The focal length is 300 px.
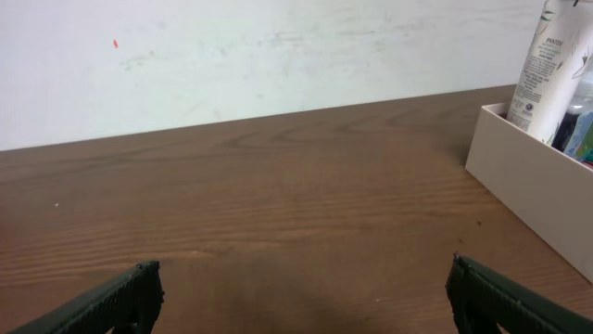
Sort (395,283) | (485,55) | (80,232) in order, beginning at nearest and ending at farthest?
1. (395,283)
2. (80,232)
3. (485,55)

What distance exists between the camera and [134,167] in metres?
0.488

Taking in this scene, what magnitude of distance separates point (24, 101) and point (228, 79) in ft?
1.203

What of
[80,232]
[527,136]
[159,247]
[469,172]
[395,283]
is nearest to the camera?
[395,283]

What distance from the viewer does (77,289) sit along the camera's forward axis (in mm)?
296

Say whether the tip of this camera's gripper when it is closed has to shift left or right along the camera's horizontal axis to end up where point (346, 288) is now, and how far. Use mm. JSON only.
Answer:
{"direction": "right", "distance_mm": 45}

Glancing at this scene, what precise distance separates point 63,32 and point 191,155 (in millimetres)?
290

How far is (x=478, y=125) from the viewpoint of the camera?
371mm

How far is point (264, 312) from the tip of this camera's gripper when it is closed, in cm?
19.3

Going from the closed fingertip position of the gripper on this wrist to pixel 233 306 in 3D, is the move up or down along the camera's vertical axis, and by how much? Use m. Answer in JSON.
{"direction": "down", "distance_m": 0.091}

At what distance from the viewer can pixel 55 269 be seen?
321 millimetres

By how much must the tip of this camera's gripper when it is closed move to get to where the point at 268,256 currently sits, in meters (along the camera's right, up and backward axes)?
(-0.031, -0.059, -0.219)

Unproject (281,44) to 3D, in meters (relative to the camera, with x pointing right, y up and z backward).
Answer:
(-0.032, 0.225, -0.548)

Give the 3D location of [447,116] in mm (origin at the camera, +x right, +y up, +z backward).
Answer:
(276, 94, -553)

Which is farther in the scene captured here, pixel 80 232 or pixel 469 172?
pixel 469 172

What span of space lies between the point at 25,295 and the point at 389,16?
648 millimetres

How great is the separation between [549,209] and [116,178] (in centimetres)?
55.5

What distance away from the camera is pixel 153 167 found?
484mm

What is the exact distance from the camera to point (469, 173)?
0.405 m

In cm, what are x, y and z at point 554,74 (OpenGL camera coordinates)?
(24.4, 8.9, -28.4)

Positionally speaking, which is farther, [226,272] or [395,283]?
[226,272]

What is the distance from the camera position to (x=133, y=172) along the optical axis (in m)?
0.475

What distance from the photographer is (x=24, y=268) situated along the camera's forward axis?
0.326m

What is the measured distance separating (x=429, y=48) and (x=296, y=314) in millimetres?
556

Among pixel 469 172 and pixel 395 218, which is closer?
pixel 395 218

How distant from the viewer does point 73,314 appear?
6.2 cm

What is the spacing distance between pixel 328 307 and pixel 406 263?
90mm
